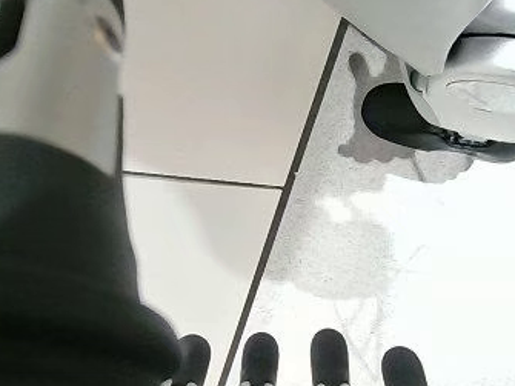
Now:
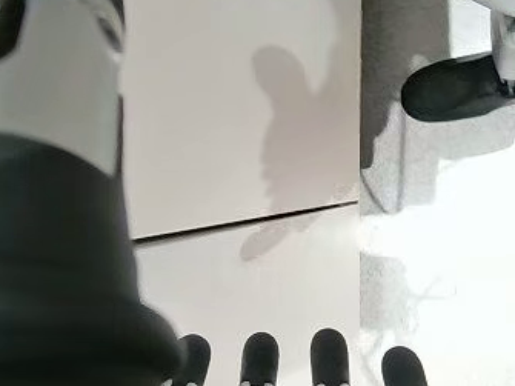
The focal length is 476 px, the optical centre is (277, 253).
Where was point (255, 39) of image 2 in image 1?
[171, 1]
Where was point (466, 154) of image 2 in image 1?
[400, 180]
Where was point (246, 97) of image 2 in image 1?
[140, 53]
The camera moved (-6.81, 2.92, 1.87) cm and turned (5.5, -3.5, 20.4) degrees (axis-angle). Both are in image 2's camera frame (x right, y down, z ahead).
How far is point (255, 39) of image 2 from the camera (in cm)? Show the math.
In image 1: (171, 1)
Lens distortion: too large to triangulate
Depth by eye ≈ 25.7 cm
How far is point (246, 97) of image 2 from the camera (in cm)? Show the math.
In image 1: (140, 53)
Lens distortion: small
Without the rotation = (140, 53) rotated by (-5.5, 3.5, -20.4) degrees = (124, 159)
Disparity in x = 124 - 246 = -122 px
Pixels from centre = 124 - 277 = -153 px
Depth = (focal length * move right - pixels from centre * move ahead) / disparity = (476 * (-6.81) - (-153) * 1.87) / (-122) = (-3241.56 - (-286.11)) / (-122) = -2955.45 / (-122) = 24.2 cm
